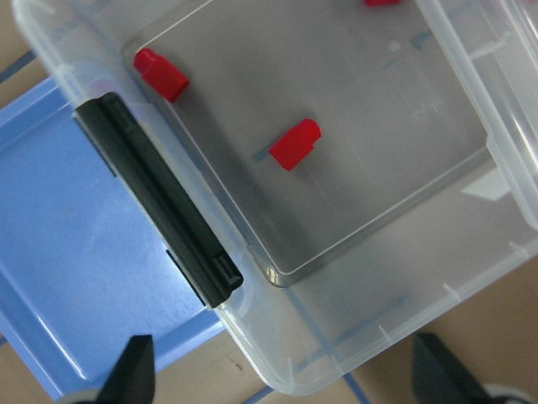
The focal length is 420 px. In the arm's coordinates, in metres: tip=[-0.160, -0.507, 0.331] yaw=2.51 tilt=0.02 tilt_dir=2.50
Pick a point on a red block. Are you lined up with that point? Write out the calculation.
Red block: pixel (291, 148)
Where the gripper would land: (256, 205)
Gap right in the picture ≈ 0.038 m
Gap up in the picture ≈ 0.067 m
Picture right, in the arm's axes = (cos(yaw), sin(yaw)) = (cos(2.51), sin(2.51)) = (-0.807, 0.590)
Picture up, in the arm's axes = (-sin(yaw), cos(yaw)) = (-0.590, -0.807)
Move = gap right × picture right + gap up × picture up = 0.038 × (-0.807, 0.590) + 0.067 × (-0.590, -0.807) = (-0.070, -0.032) m
Target = tip + move = (-0.160, -0.507) + (-0.070, -0.032) = (-0.230, -0.539) m
Length of the move = √((-0.070)² + (-0.032)²) = 0.077 m
Lined up (within 0.02 m)? 0.077 ≥ 0.02, so no
